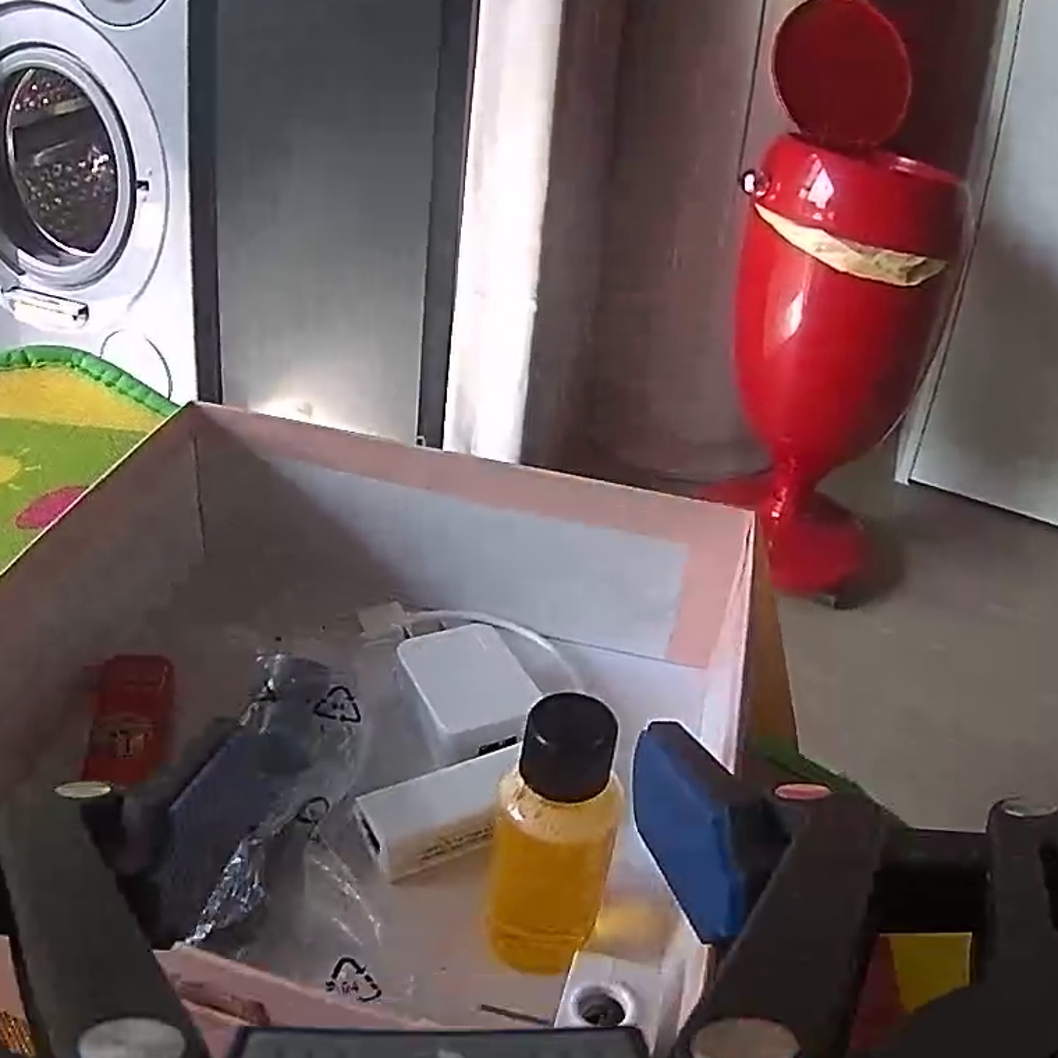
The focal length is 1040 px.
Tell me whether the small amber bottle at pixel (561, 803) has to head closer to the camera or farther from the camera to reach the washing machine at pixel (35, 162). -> farther
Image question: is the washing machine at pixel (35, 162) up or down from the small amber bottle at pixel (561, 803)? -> up
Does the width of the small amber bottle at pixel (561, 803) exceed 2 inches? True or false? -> false
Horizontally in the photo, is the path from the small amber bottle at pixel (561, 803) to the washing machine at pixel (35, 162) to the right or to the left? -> left
